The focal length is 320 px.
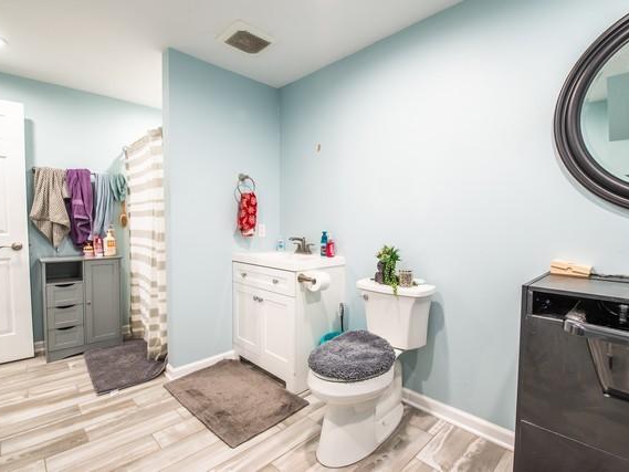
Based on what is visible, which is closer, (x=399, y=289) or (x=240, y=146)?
(x=399, y=289)

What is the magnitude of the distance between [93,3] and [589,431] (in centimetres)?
294

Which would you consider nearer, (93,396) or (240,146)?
(93,396)

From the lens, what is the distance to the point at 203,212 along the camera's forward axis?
245 centimetres

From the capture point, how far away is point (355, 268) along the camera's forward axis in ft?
7.50

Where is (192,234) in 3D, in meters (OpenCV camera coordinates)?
(-0.91, -0.01, 2.40)

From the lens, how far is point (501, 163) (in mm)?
1587

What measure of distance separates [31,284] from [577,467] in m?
3.77

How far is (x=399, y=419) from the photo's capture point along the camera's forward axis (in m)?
1.80

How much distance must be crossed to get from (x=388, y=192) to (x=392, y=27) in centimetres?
101

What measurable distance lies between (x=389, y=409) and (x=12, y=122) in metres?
3.41

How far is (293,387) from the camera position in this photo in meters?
2.08

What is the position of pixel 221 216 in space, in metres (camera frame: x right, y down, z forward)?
(-0.74, -0.16, 2.55)

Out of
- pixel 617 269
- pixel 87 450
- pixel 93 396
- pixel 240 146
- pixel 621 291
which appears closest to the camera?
pixel 621 291

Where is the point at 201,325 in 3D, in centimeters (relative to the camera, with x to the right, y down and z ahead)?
(-87, 69, 247)

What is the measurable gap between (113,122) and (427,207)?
10.1ft

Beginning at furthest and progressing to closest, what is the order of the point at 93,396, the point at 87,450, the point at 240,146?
the point at 240,146 > the point at 93,396 > the point at 87,450

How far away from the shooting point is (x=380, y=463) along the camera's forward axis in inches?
59.2

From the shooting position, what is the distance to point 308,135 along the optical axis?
260cm

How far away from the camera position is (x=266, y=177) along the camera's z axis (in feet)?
9.24

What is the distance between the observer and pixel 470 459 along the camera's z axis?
151 cm

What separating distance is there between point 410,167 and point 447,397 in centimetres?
137

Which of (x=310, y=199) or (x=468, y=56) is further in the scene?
(x=310, y=199)
